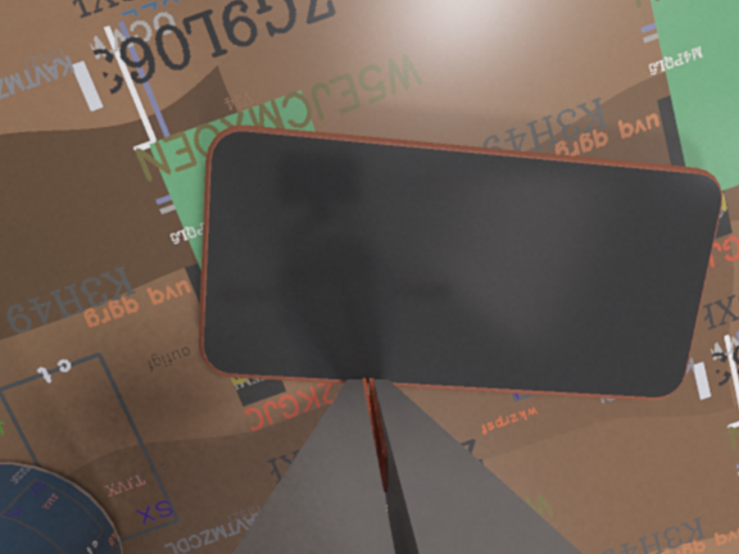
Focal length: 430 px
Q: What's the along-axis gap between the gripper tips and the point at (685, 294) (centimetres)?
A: 0.6 centimetres.
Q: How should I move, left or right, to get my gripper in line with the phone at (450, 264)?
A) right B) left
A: A
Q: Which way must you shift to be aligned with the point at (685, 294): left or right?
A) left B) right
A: B
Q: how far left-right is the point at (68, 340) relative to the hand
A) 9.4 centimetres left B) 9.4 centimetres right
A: A
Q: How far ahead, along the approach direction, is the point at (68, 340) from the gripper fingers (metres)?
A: 0.007 metres.
